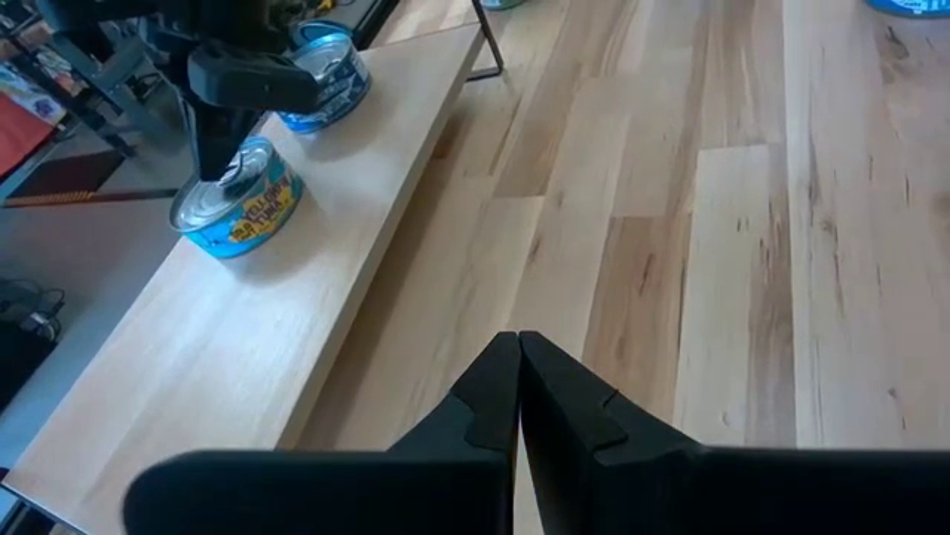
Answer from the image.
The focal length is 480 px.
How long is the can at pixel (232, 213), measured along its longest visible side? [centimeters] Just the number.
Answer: 7.8
